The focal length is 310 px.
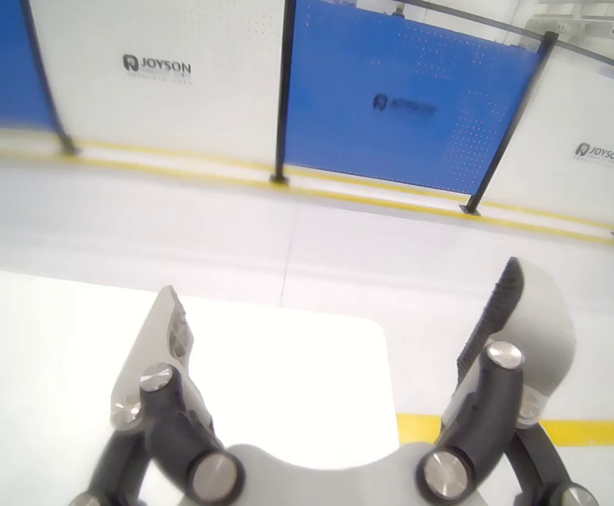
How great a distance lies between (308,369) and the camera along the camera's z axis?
405mm

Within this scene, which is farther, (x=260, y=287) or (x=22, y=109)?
(x=22, y=109)

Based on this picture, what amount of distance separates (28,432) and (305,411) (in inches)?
11.70

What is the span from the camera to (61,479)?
0.951ft

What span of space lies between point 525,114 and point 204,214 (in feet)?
6.77

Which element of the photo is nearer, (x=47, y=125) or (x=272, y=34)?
(x=272, y=34)

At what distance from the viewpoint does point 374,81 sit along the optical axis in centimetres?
179.5

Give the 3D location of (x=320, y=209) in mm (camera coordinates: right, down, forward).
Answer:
(82, -272, 1936)

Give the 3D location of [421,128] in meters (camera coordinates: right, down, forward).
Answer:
(0.731, -0.799, 1.923)

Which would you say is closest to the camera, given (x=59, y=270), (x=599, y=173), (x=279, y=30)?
(x=59, y=270)

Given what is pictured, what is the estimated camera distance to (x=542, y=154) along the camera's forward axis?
1.94m

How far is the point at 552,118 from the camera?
5.890 feet

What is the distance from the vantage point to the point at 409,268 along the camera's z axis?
1.58m

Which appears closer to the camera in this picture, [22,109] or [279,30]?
[279,30]

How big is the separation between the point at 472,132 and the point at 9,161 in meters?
2.97

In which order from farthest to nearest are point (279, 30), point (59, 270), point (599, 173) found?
point (599, 173)
point (279, 30)
point (59, 270)

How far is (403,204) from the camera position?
2083mm

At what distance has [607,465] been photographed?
853 millimetres

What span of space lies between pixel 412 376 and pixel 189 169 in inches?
73.38

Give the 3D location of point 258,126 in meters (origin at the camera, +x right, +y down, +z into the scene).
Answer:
(-0.312, -0.810, 2.036)

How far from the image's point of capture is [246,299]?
1331 millimetres

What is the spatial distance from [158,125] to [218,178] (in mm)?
520

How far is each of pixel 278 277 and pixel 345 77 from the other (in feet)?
4.07
